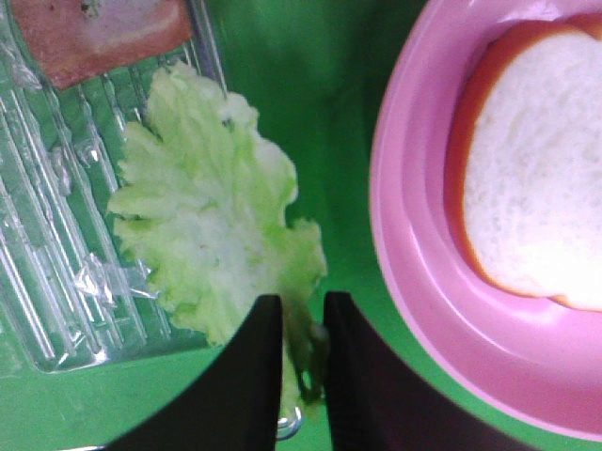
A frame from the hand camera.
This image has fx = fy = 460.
- Please tell me whether the spot at pixel (528,115) or the spot at pixel (299,99) is farther from the camera.
A: the spot at pixel (299,99)
B: the spot at pixel (528,115)
- A
- What's the camera depth reading for the spot at pixel (457,135)?
A: 8.1 cm
B: 15.9 cm
- B
- Am I right that the spot at pixel (435,207) is closer to the camera than the spot at pixel (220,358), or not?
A: Yes
B: No
- B
- What depth would a depth sensor at the camera report for the spot at pixel (312,88)?
A: 16.8 cm
B: 10.3 cm
- A
